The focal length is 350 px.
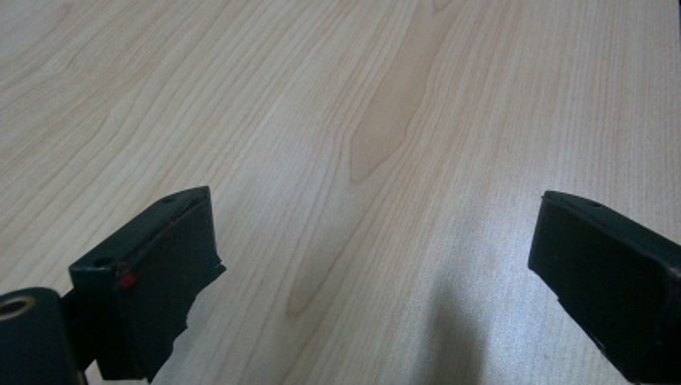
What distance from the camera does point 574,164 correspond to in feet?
0.489

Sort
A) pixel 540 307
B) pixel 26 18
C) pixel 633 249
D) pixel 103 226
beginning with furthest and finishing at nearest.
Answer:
pixel 26 18 → pixel 103 226 → pixel 540 307 → pixel 633 249

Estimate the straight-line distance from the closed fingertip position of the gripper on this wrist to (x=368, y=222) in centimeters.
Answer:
2.6

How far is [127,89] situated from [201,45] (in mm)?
47

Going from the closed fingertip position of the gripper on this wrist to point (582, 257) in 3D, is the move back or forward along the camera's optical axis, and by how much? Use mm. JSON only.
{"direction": "back", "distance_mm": 39}

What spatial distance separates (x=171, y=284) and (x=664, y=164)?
191mm

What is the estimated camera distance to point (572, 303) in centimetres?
7.8

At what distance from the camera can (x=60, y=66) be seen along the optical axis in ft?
0.638

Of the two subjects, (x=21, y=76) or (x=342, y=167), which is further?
(x=21, y=76)

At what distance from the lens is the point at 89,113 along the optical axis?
17.5 cm

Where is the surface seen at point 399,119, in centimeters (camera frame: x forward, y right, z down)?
(16.5, 2.8, -3.5)

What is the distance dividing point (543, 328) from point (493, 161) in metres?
0.069

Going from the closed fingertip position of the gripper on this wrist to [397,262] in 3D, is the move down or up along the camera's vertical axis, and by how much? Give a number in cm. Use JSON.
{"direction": "down", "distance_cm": 1.9}

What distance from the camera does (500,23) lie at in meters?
0.199

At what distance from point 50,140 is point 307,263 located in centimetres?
14.3

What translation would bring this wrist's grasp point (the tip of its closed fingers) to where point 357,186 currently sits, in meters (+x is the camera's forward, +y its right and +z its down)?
(0.034, -0.003, -0.010)

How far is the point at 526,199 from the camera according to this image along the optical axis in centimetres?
14.1

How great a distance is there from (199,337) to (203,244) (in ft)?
0.180

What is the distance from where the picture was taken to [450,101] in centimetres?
17.0

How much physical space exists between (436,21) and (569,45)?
0.238ft

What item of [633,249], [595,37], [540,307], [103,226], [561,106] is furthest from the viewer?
[595,37]

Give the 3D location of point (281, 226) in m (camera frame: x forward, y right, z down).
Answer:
(0.139, -0.023, 0.014)

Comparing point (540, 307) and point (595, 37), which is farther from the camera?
point (595, 37)

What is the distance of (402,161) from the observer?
0.153 meters

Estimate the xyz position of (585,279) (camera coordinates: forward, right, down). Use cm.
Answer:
(7.4, 5.2, 1.9)

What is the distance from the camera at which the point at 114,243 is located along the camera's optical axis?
65mm
